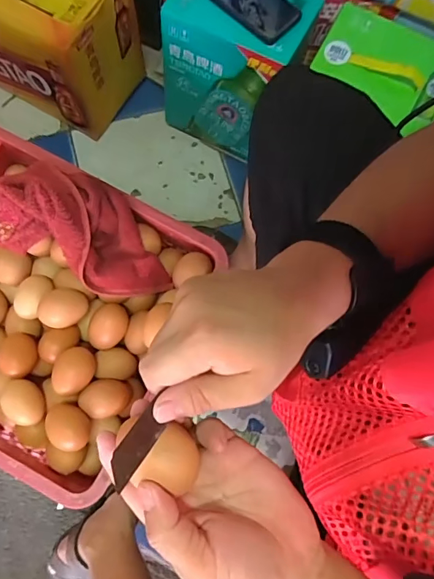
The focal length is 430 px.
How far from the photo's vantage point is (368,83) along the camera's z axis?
0.635m

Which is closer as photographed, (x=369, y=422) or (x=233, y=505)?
(x=233, y=505)

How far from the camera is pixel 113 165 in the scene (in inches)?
33.97

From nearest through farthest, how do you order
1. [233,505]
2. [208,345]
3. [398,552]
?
[208,345], [233,505], [398,552]

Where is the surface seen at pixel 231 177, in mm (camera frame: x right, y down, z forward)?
(26, -228, 885)

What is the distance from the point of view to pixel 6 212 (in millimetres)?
445

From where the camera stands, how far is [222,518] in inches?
8.84

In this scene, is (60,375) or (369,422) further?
(60,375)

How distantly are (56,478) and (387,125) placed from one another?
0.468 meters

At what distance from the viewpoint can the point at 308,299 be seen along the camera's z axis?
0.249 meters

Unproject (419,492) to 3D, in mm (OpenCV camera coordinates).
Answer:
(120, 122, 262)

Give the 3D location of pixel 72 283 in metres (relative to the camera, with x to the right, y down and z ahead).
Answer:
(-0.169, -0.007, 0.489)

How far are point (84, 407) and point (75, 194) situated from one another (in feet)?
0.756

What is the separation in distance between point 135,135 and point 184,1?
11.39 inches

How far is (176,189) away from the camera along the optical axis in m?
0.872

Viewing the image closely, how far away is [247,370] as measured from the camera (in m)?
0.224

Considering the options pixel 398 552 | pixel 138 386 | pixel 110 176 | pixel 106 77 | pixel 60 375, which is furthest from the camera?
pixel 110 176

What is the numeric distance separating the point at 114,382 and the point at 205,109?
54.4 cm

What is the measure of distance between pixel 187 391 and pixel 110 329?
267 millimetres

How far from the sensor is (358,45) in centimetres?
63.3

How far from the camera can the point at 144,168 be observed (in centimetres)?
87.5

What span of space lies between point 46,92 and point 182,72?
0.259 metres

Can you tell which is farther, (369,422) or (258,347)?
(369,422)
